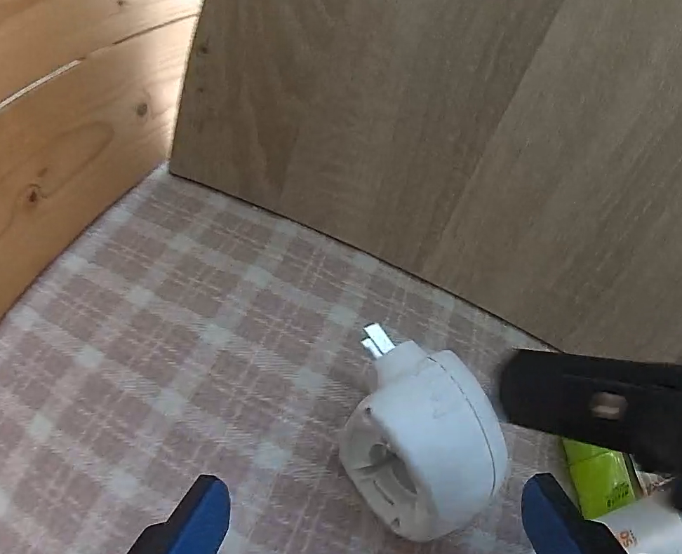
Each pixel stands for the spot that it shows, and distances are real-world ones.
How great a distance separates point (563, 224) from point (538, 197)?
0.069 feet

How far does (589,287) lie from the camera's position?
22.8cm

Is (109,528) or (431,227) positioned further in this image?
(431,227)

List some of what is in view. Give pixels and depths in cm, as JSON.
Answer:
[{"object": "light wooden panel", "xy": [524, 96], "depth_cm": 19.7}, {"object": "pink checked cloth", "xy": [138, 376], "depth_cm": 16.4}]

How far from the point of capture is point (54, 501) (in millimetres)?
120

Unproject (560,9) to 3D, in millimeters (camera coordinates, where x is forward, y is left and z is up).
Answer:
(167, -103, 142)

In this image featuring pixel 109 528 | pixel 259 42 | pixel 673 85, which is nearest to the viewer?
pixel 109 528

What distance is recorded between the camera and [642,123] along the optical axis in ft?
0.58

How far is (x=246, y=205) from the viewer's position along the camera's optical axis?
9.76 inches

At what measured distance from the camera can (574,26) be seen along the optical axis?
0.552ft

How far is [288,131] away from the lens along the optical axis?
0.25 m

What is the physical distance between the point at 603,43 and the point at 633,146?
2.25 inches

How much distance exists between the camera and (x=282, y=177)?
0.26 metres

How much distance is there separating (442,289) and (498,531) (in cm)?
13.4

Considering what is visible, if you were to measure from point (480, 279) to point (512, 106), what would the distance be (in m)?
0.10

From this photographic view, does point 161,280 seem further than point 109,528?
Yes

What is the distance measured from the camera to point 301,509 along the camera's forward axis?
0.468 ft

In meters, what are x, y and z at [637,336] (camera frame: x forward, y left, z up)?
(0.229, -0.189, -0.030)
